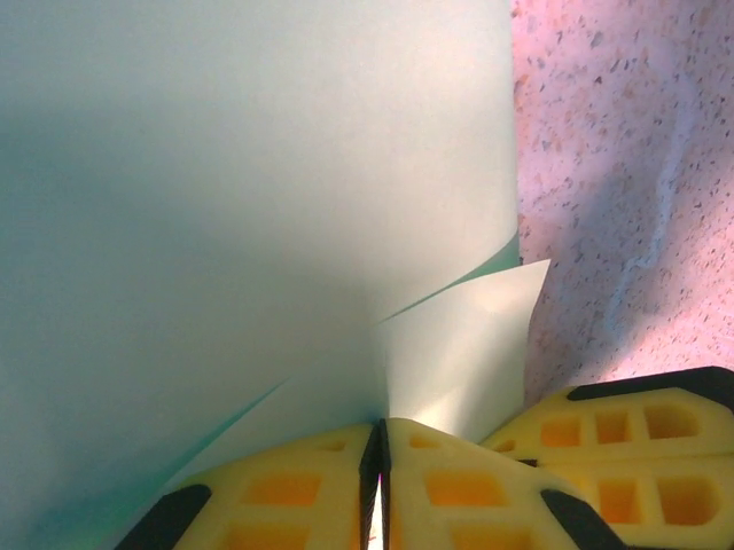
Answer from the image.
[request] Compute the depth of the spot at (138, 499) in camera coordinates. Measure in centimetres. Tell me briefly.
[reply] About 6.6 centimetres from the camera.
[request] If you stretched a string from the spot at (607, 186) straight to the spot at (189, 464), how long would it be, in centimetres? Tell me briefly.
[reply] They're about 10.7 centimetres apart.
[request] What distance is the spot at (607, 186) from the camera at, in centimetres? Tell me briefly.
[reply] The depth is 10.8 centimetres.
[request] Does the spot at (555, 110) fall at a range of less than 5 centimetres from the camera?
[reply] no
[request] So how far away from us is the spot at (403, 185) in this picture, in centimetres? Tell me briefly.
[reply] 7.2 centimetres from the camera.
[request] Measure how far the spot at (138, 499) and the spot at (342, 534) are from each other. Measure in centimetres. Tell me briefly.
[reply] The distance is about 3.4 centimetres.
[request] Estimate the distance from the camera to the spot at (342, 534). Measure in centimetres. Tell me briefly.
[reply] That's 5.2 centimetres.
